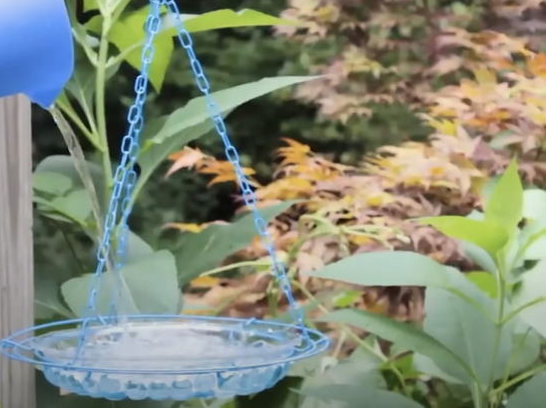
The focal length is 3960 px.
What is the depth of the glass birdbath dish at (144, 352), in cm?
335.8
